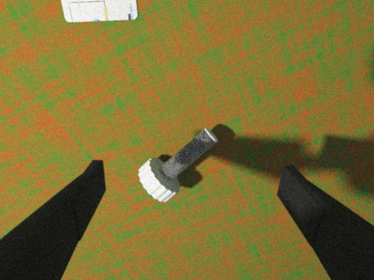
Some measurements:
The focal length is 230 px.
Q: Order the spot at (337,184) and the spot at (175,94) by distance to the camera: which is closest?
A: the spot at (175,94)
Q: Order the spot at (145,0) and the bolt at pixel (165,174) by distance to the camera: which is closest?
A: the spot at (145,0)
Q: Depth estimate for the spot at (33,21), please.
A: roughly 0.16 m
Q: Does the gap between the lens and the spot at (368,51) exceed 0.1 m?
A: yes
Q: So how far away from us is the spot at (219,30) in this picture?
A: roughly 0.17 m
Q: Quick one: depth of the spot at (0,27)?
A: roughly 0.16 m
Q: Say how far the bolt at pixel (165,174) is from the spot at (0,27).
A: roughly 0.17 m
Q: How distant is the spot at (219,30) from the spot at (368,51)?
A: roughly 0.12 m
